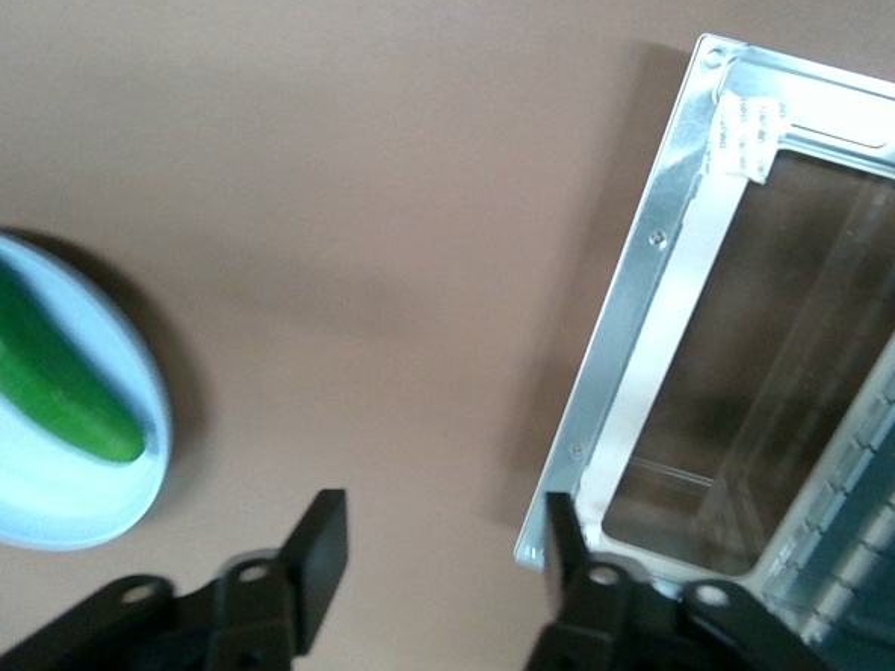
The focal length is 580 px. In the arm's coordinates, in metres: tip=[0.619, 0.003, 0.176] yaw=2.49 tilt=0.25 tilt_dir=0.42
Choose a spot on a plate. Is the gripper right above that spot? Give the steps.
Plate: at (65, 497)
Spot straight below the gripper: (513, 294)
Gap right in the picture ≈ -0.310 m
Gap up in the picture ≈ -0.152 m
Picture right, in the arm's axes = (cos(yaw), sin(yaw)) = (cos(2.49), sin(2.49)) = (-0.795, 0.606)
Picture up, in the arm's axes = (-sin(yaw), cos(yaw)) = (-0.606, -0.795)
Move = gap right · picture right + gap up · picture up = -0.310 · (-0.795, 0.606) + (-0.152) · (-0.606, -0.795) = (0.339, -0.067) m
Target = tip + move = (0.619, 0.003) + (0.339, -0.067) = (0.958, -0.064) m
Length of the move = √(0.339² + (-0.067)²) = 0.346 m
Lined up (within 0.02 m)? 0.346 ≥ 0.02, so no
